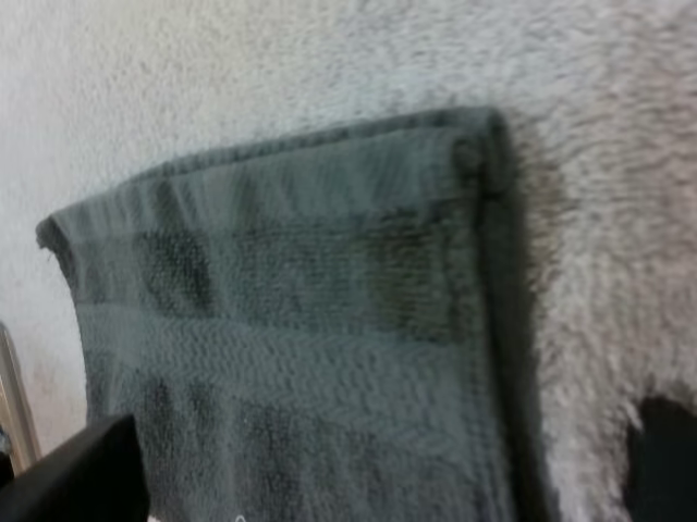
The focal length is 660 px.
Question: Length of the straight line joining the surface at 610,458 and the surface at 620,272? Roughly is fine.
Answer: 3cm

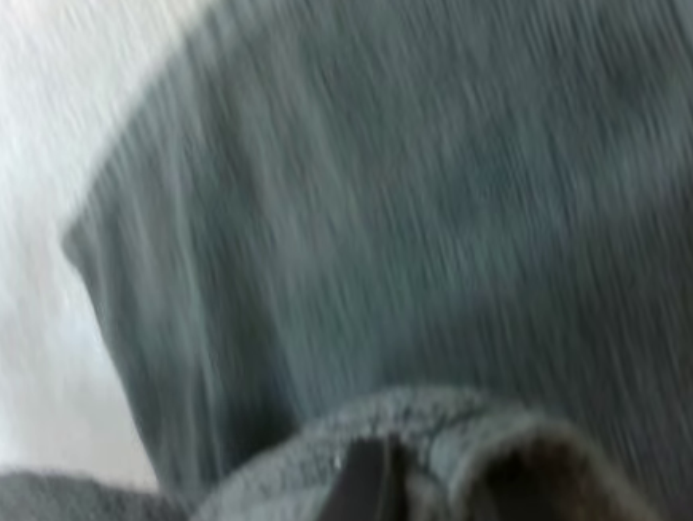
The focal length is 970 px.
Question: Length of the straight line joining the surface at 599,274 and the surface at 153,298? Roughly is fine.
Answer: 20cm

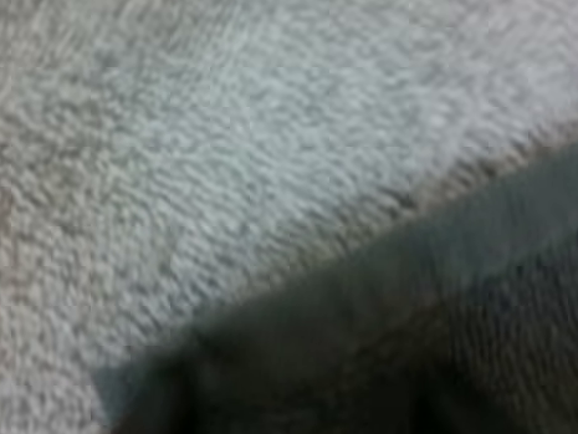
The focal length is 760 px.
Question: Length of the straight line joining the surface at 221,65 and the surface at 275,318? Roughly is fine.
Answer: 3cm

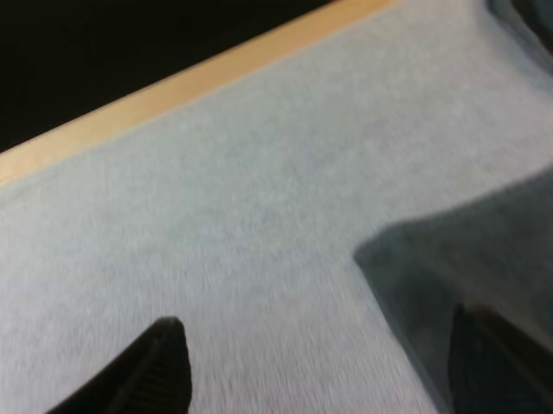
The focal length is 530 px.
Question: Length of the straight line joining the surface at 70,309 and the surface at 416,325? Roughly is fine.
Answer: 32cm

